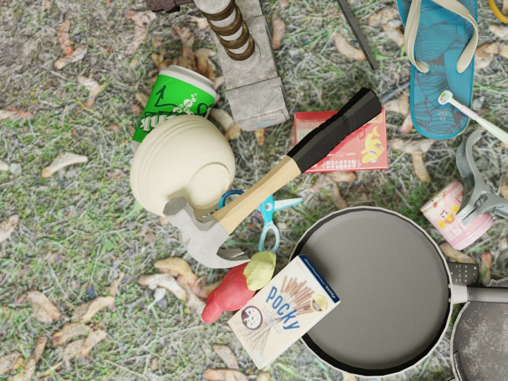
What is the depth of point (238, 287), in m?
0.726
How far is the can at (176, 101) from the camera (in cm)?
78.5
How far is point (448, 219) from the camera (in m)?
0.704
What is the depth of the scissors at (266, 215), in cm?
75.9
